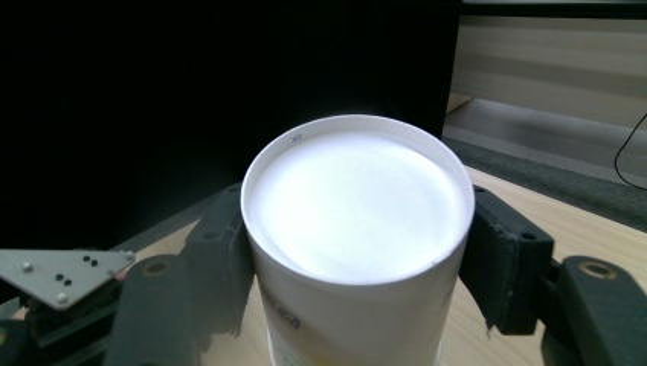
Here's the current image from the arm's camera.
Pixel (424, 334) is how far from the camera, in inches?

around 3.2 inches

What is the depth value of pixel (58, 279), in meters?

around 0.234 meters

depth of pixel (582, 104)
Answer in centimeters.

around 141.1 centimeters

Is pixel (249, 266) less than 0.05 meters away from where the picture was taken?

no

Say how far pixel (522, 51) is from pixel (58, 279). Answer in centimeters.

around 181.4 centimeters

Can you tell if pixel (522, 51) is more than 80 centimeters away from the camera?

yes

